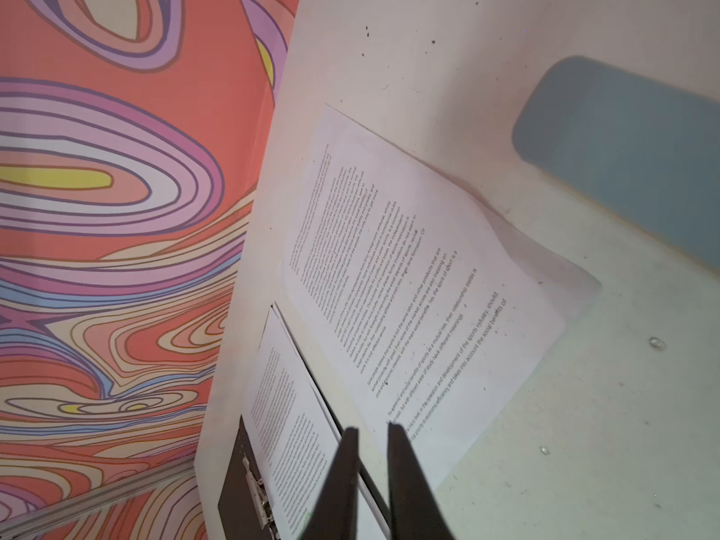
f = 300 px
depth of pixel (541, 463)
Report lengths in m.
approximately 0.16 m
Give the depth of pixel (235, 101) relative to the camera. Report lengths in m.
approximately 0.43 m
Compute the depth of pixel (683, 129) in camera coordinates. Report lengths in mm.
approximately 117 mm
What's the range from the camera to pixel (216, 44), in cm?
approximately 39 cm
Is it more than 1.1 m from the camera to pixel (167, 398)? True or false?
false
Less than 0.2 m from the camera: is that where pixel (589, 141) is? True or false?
true
